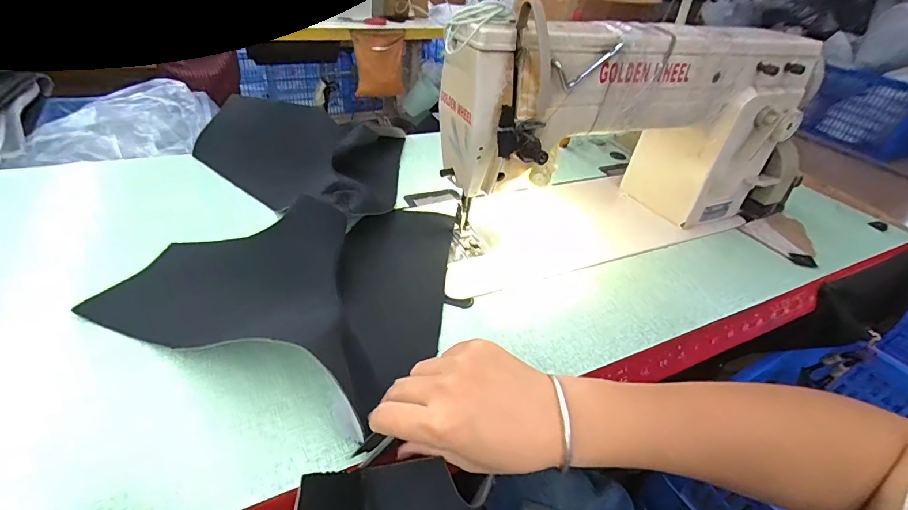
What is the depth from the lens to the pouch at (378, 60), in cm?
139.6
